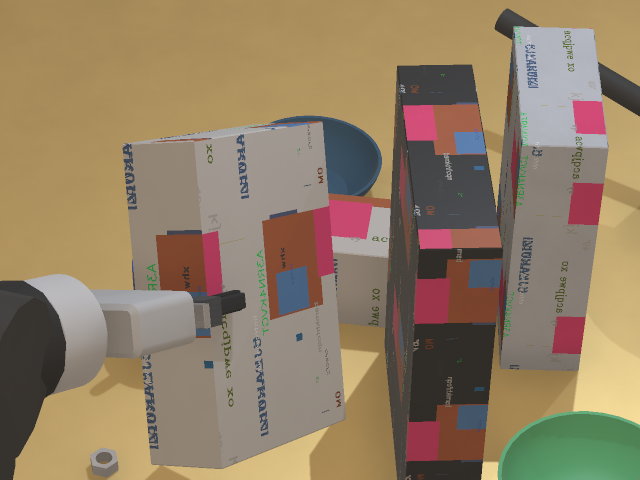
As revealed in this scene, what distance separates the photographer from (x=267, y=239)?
51.77 inches

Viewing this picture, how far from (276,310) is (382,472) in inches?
8.45

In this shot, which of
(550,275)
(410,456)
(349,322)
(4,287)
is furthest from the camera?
(349,322)

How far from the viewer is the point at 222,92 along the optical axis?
1836 millimetres

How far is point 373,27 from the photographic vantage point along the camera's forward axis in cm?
191.9

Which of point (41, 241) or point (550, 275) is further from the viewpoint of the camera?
point (41, 241)

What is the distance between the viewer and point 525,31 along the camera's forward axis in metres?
1.522

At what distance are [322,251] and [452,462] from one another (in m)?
0.174

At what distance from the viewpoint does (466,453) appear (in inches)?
54.17

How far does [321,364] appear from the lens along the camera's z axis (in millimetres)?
1370

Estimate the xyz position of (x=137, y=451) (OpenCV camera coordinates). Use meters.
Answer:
(-0.138, 0.160, 1.492)

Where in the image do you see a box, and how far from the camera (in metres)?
[257, 248], 1.305 metres

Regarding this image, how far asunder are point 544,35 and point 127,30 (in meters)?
0.534

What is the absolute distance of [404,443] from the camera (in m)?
1.396

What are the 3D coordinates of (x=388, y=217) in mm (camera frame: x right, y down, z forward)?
(55, -18, 1584)

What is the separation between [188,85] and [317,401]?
0.556 m

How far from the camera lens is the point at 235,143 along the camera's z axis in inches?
50.57

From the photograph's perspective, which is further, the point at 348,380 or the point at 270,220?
the point at 348,380
